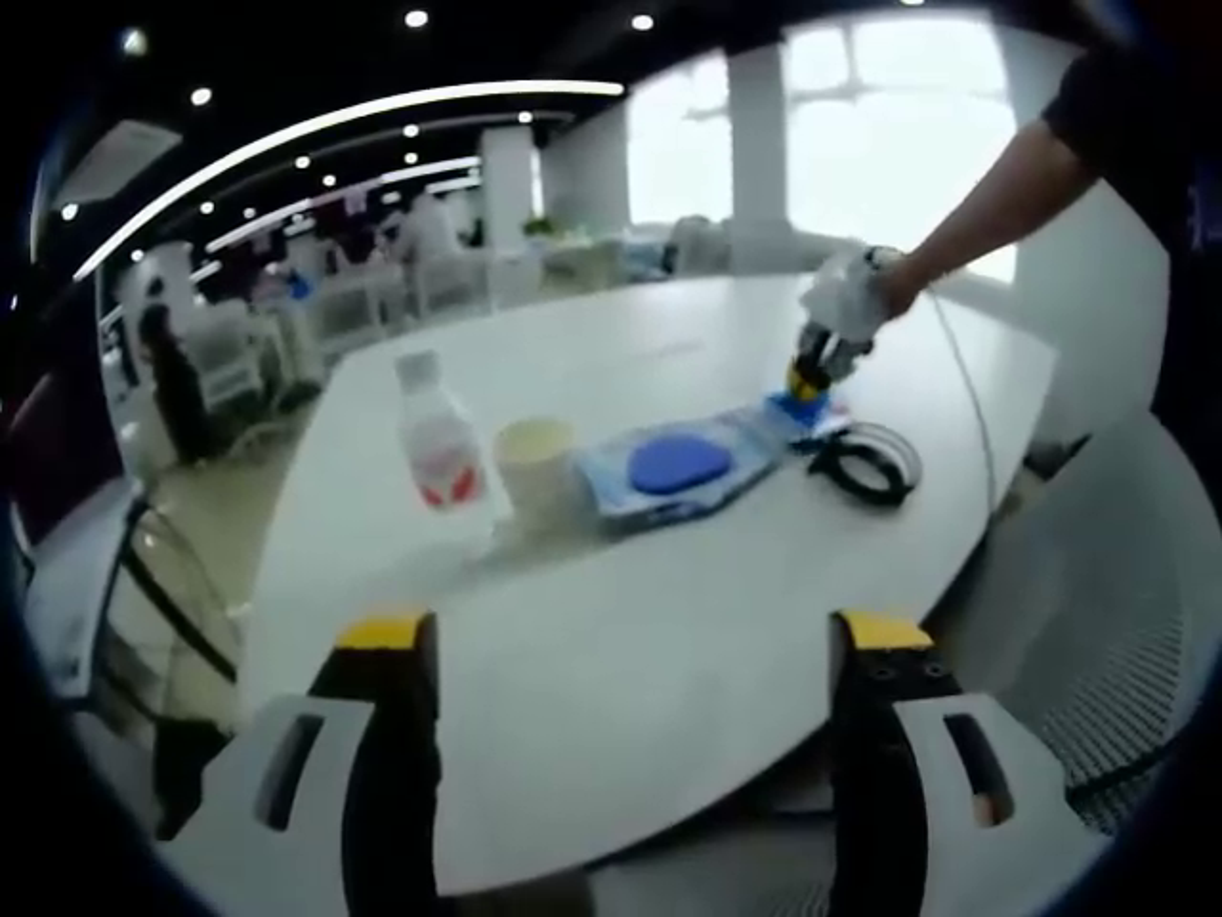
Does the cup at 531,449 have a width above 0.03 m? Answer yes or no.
yes
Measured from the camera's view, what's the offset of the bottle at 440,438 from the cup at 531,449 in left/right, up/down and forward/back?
0.053 m left, 0.008 m up, 0.058 m back
